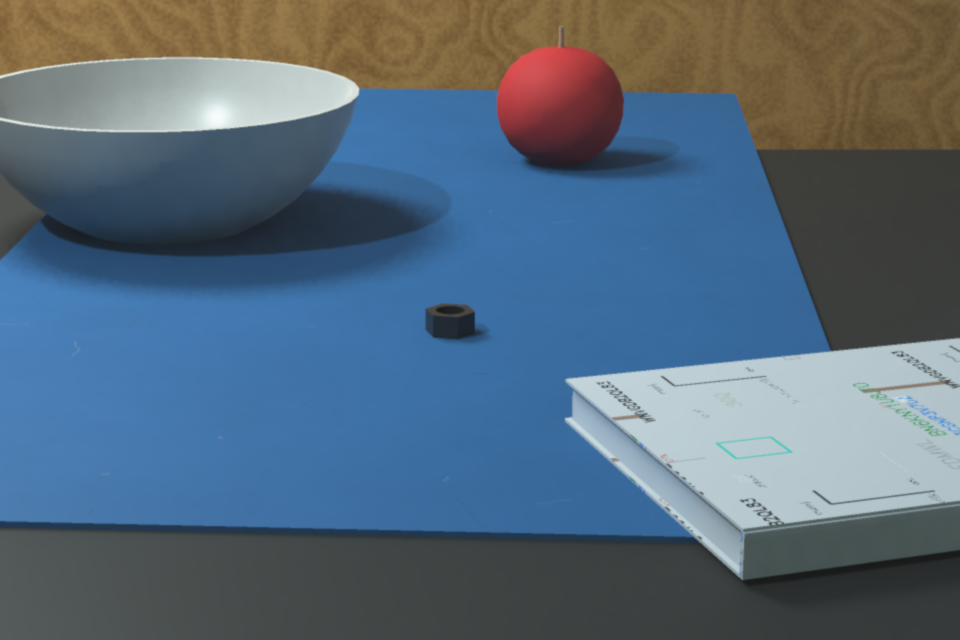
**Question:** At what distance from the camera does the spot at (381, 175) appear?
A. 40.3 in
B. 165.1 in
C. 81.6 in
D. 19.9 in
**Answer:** A. 40.3 in

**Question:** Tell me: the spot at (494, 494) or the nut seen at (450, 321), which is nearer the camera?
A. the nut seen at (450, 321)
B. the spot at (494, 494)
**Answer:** B. the spot at (494, 494)

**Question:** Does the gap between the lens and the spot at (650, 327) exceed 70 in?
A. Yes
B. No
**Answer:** B. No

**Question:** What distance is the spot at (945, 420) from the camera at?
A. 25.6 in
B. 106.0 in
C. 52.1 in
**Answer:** A. 25.6 in

